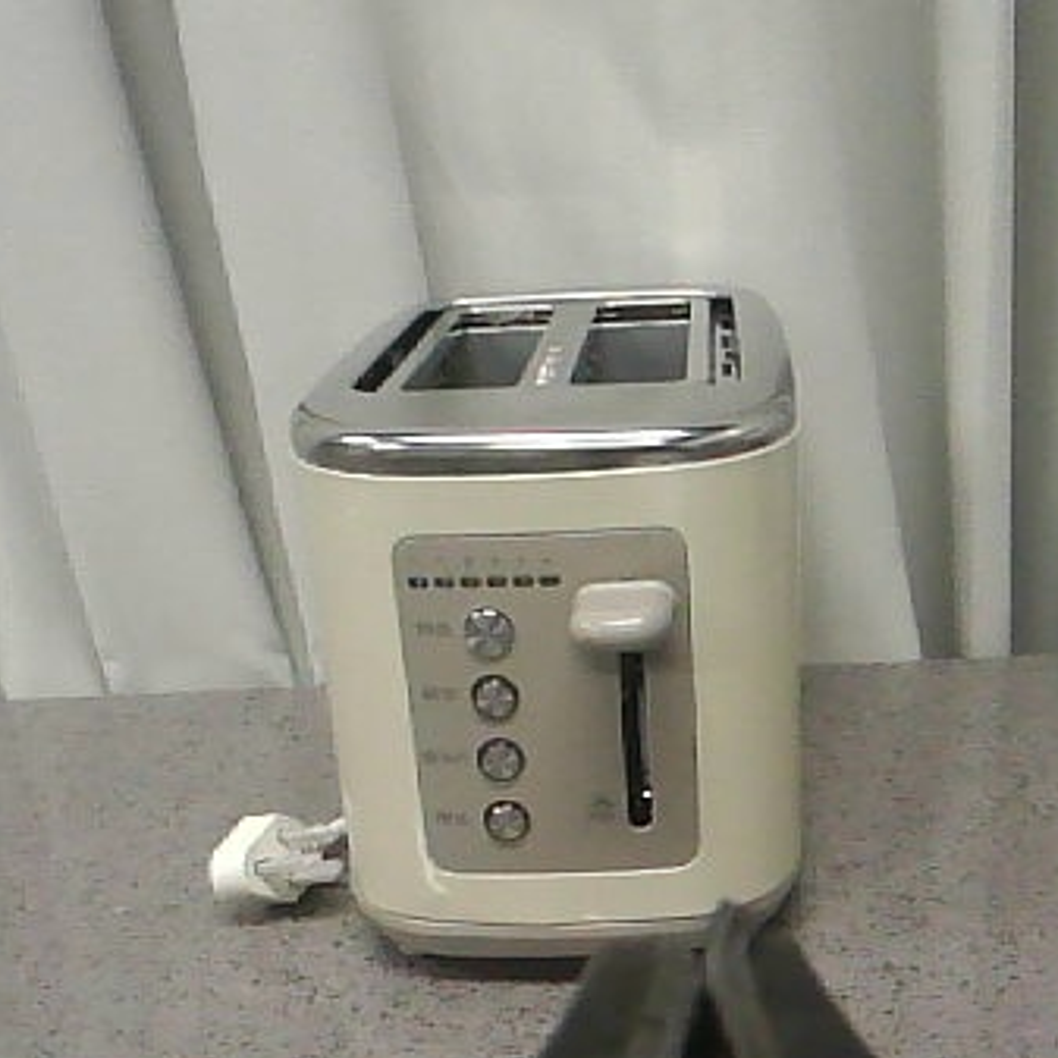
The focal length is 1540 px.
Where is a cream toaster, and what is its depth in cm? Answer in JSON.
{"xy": [547, 478], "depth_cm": 41.8}
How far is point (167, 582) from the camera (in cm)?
70.5
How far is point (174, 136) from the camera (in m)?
0.647
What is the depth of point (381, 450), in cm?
42.4
